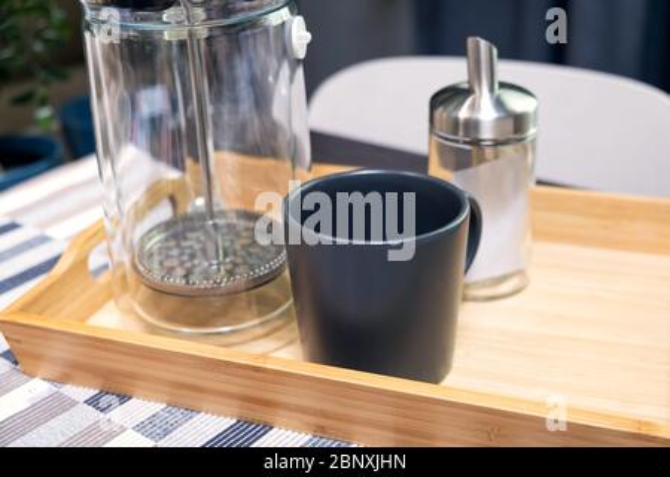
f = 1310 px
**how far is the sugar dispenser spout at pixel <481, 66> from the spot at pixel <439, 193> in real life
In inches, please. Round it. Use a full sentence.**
The segment joining the spot at pixel <439, 193> and the sugar dispenser spout at pixel <481, 66> has a length of 3 in.

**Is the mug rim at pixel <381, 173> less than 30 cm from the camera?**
no

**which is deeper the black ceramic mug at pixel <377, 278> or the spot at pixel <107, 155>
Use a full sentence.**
Out of the black ceramic mug at pixel <377, 278> and the spot at pixel <107, 155>, the one further from the camera is the spot at pixel <107, 155>.

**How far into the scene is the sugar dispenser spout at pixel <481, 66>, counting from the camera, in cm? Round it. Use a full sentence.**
Looking through the camera, the sugar dispenser spout at pixel <481, 66> is about 71 cm away.

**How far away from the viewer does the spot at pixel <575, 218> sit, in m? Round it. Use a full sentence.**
The estimated depth of the spot at pixel <575, 218> from the camera is 0.81 m.

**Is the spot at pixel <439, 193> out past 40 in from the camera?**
no

